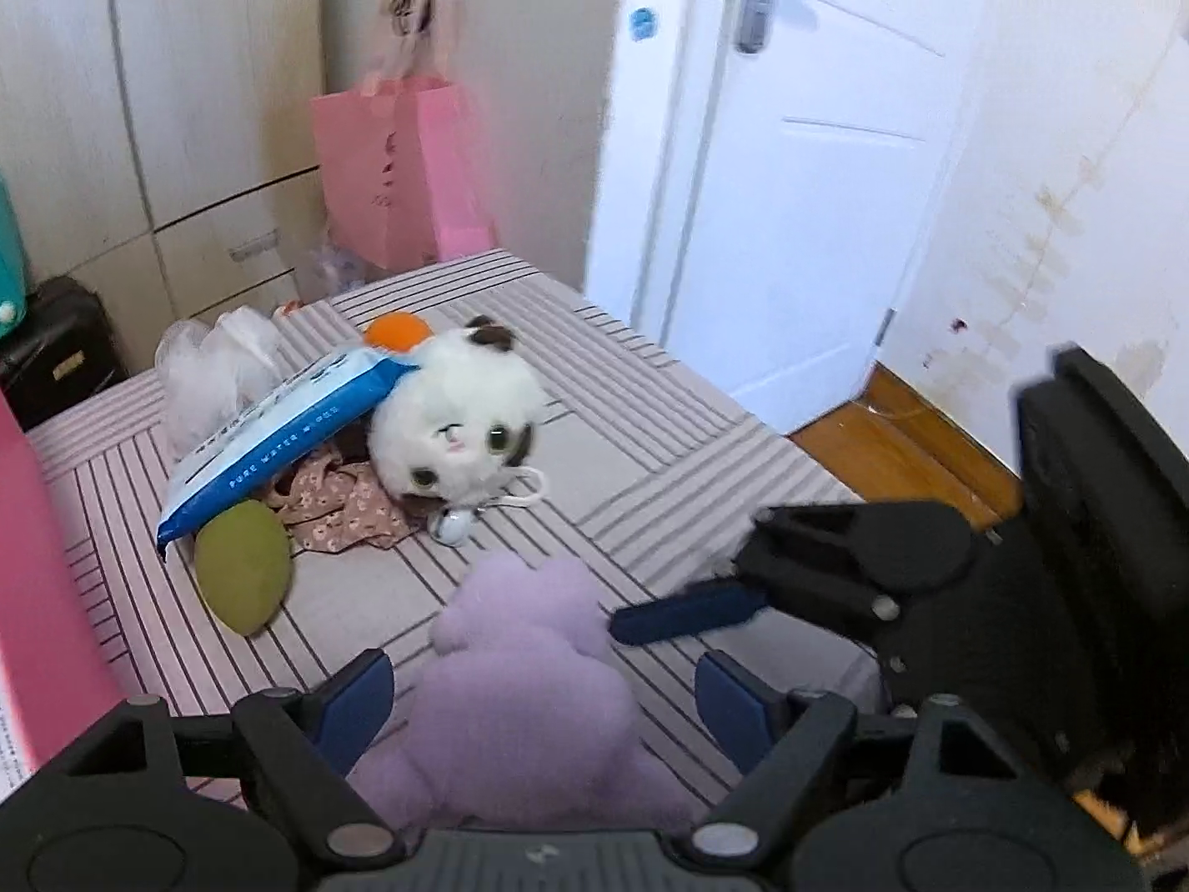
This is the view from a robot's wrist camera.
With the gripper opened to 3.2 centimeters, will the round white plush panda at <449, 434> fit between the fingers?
No

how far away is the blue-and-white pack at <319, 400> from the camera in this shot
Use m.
0.222 meters

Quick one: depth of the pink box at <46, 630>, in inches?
5.7 inches

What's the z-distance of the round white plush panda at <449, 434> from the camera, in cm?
22.6 centimeters

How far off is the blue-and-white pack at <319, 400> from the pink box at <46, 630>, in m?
0.130 meters

